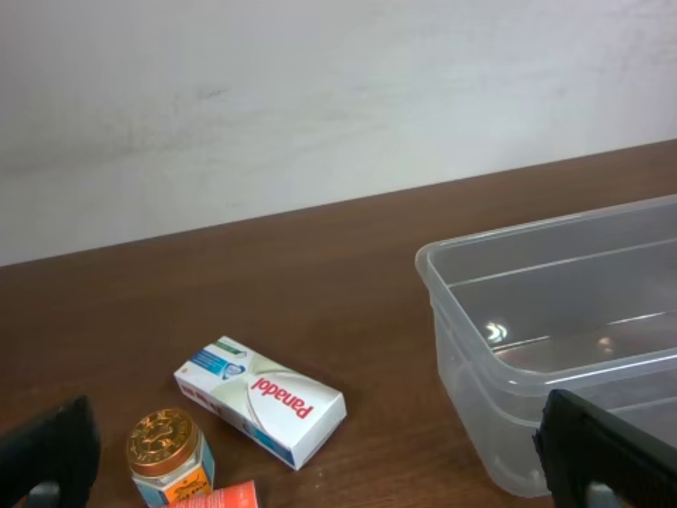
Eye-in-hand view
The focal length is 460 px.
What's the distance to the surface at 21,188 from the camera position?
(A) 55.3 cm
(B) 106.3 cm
(A) 55.3 cm
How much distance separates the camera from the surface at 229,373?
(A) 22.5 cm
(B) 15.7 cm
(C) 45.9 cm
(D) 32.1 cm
(D) 32.1 cm
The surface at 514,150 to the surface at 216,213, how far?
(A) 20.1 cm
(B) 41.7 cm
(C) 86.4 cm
(B) 41.7 cm
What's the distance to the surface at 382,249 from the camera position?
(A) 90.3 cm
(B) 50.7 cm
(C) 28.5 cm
(B) 50.7 cm
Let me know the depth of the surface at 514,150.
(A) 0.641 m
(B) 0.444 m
(A) 0.641 m
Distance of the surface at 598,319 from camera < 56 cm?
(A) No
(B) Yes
(B) Yes
